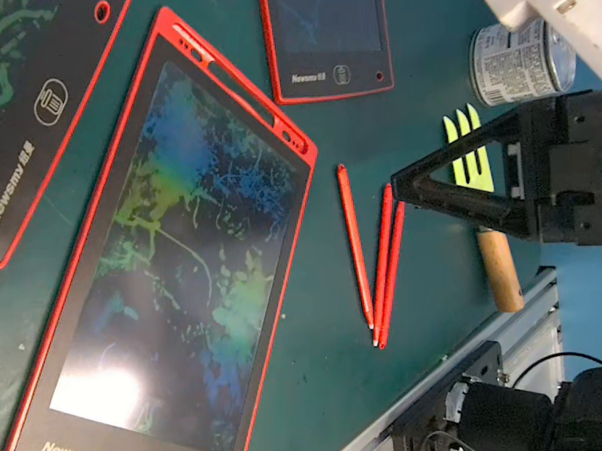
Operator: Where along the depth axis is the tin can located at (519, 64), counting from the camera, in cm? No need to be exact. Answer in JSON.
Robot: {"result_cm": 52}
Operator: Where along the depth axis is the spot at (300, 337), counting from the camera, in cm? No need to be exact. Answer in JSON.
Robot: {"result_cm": 33}
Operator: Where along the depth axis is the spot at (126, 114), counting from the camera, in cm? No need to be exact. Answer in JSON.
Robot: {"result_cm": 22}
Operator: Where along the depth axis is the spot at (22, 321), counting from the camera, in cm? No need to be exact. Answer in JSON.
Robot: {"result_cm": 18}
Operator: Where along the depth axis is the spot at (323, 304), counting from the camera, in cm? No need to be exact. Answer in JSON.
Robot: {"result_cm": 35}
